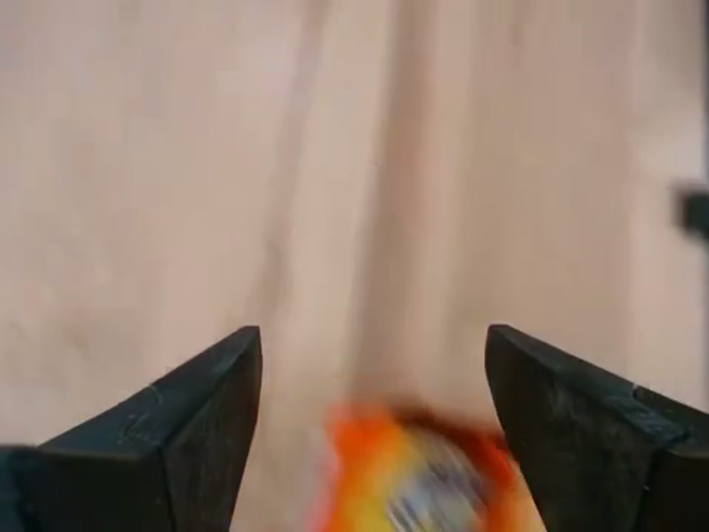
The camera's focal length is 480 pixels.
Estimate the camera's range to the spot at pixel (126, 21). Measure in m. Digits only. 0.252
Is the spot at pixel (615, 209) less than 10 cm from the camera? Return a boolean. false
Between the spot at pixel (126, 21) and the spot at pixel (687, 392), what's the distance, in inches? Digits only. 14.2
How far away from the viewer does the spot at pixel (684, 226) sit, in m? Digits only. 0.277
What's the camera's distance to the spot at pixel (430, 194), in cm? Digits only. 25.8
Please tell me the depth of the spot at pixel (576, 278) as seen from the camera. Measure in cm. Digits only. 26.1
